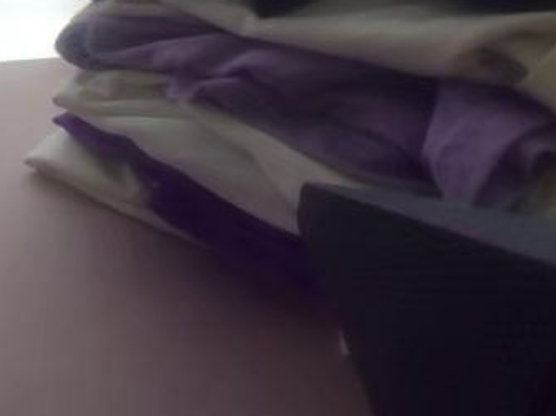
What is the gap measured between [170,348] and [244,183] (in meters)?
0.08

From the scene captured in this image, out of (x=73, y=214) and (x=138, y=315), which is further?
(x=73, y=214)

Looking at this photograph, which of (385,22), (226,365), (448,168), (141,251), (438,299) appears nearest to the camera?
(438,299)

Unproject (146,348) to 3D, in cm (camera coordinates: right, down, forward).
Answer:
(-5.5, 6.5, 25.0)

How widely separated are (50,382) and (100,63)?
0.16 meters

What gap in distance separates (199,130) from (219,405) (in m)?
0.12

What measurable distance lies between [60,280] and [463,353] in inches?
9.69

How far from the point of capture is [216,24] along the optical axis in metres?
0.24

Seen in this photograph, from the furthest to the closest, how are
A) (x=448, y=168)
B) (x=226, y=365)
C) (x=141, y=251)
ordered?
(x=141, y=251)
(x=226, y=365)
(x=448, y=168)

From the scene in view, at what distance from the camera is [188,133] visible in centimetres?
25.0

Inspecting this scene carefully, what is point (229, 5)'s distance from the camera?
0.24 meters

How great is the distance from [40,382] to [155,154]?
0.12 metres

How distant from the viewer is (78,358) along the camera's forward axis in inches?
9.43

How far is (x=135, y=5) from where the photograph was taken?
265mm

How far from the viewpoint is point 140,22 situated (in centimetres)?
26.3

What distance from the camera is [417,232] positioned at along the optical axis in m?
0.08

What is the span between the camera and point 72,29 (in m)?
0.28

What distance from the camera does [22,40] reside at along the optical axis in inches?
24.02

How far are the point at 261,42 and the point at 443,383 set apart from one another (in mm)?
188

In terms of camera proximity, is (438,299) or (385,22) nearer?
(438,299)

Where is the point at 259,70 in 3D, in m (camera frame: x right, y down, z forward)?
(-0.007, -0.055, 0.227)

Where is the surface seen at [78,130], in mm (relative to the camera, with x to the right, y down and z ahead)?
(-119, -45, 326)
